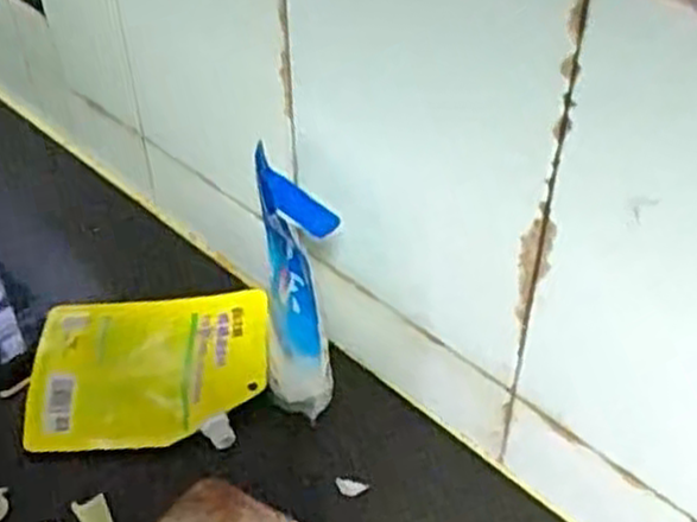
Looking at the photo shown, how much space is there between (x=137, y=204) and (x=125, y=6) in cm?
36.7

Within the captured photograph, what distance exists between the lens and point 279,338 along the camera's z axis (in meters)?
0.652

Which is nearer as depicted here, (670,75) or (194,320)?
(670,75)

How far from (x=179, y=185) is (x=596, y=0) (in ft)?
1.684

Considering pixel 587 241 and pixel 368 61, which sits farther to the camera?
pixel 368 61

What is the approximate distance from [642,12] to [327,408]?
377mm

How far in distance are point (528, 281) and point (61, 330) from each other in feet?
1.233

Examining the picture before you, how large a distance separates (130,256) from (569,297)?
1.612 feet

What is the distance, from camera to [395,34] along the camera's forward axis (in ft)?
2.075

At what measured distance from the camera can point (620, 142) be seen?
1.481 feet

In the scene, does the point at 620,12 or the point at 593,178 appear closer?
the point at 620,12

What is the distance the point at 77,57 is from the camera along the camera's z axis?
4.154 feet

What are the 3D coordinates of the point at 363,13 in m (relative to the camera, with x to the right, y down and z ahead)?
(0.010, -0.164, 0.620)

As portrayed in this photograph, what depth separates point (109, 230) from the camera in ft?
2.979

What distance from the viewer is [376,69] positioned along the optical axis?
0.647 metres

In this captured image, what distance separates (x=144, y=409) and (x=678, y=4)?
466 mm

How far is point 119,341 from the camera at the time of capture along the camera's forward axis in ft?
2.331

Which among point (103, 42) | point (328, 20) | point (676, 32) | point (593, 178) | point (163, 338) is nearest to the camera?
point (676, 32)

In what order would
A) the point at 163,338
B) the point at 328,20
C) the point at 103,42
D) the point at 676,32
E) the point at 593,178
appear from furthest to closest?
the point at 103,42 > the point at 163,338 > the point at 328,20 > the point at 593,178 > the point at 676,32

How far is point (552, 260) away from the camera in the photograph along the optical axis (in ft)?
1.712

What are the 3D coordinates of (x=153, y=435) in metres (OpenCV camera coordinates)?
(-0.143, 0.129, 0.681)

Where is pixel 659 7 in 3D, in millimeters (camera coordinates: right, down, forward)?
(128, -105, 392)

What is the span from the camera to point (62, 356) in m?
0.715
